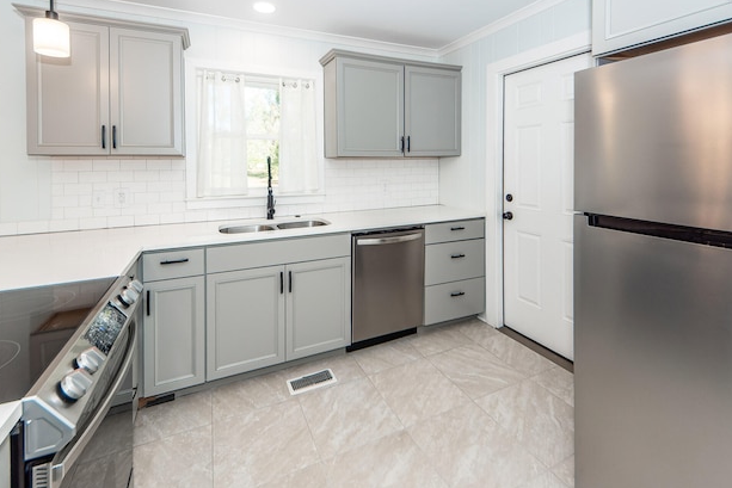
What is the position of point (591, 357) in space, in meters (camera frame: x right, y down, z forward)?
(0.83, 0.42, 1.45)

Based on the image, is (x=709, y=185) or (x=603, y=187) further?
(x=603, y=187)

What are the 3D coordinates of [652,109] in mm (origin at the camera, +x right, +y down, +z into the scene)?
(872, -411, 1198)

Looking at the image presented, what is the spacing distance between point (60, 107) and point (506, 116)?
9.73 feet

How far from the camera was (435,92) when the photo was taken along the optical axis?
10.9ft

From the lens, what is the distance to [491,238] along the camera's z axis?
3260mm

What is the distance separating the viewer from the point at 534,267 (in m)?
2.97

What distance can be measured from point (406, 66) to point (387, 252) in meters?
1.55

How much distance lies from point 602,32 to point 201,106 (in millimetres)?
2465

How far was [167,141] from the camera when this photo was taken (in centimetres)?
244

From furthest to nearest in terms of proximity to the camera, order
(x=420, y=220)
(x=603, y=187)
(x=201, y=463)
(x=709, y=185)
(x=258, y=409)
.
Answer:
(x=420, y=220) > (x=258, y=409) > (x=201, y=463) > (x=603, y=187) > (x=709, y=185)

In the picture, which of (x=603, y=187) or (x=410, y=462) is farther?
(x=410, y=462)

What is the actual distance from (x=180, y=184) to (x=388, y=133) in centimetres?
162

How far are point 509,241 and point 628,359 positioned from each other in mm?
1927

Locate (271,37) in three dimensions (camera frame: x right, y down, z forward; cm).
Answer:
(-72, -158, 300)

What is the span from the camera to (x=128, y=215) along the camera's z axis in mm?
2671

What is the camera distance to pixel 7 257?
1828 mm

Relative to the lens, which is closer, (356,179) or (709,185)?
(709,185)

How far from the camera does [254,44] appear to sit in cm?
295

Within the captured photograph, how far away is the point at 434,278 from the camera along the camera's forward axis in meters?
3.10

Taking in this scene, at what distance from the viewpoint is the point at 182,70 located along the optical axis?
2467 millimetres

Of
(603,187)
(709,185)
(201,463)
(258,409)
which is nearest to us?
(709,185)

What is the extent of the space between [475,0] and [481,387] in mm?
2511
